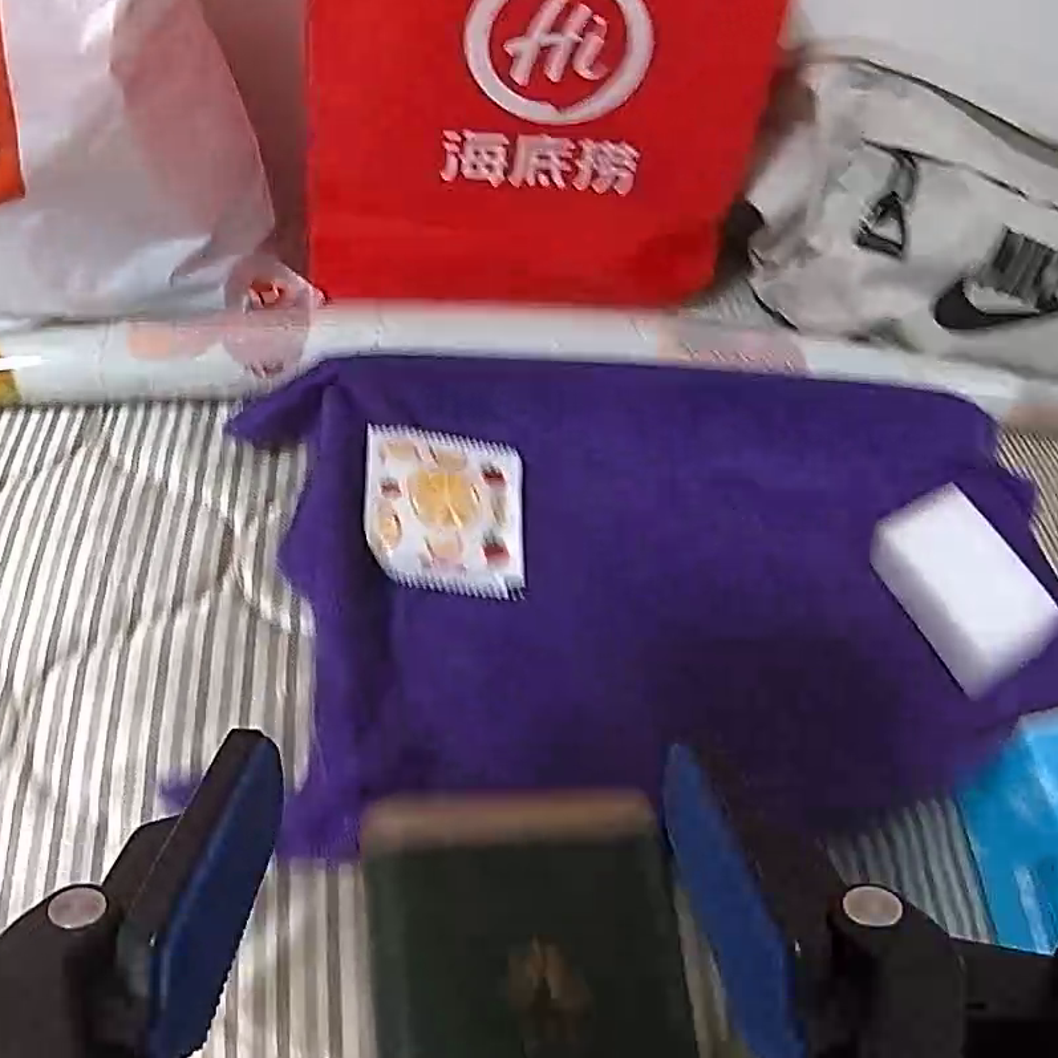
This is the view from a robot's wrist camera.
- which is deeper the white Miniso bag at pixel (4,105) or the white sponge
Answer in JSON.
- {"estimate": "white sponge"}
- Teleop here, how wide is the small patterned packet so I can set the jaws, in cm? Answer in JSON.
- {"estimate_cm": 6.4}
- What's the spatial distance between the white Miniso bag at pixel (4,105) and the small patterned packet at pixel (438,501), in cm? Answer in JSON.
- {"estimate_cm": 24.0}
